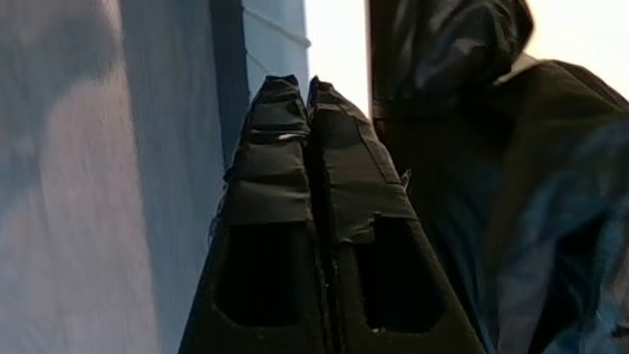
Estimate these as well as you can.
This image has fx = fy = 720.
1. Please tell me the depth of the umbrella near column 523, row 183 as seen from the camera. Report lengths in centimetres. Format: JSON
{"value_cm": 23.8}
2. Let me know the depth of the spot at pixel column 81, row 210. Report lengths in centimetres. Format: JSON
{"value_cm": 62.6}
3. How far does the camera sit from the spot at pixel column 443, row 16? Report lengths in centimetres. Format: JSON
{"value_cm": 29.3}
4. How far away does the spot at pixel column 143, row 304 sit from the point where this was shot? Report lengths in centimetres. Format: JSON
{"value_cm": 66.6}
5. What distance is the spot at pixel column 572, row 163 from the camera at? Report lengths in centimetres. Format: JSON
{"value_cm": 22.8}
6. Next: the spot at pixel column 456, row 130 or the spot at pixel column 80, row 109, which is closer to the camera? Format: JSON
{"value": "spot at pixel column 456, row 130"}
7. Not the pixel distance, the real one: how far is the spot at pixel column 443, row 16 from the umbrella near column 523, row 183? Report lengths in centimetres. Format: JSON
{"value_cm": 8.8}
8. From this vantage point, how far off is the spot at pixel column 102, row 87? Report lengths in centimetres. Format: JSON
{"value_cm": 60.1}
